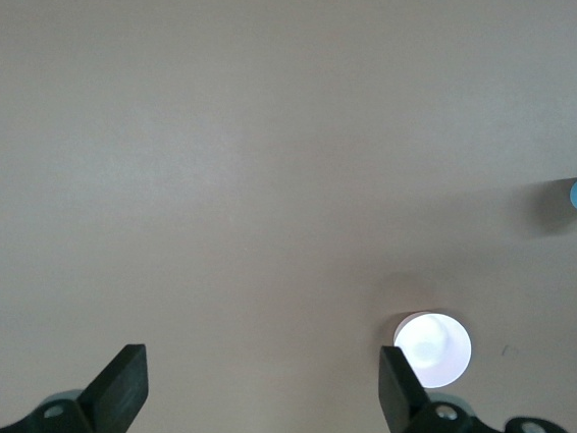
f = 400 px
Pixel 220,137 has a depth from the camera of 62.1 cm.
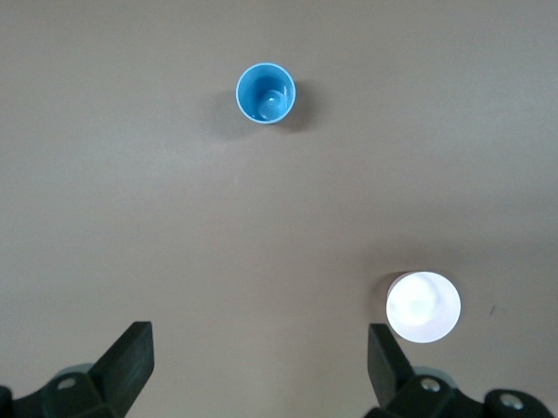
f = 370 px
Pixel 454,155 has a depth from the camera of 60.2 cm.
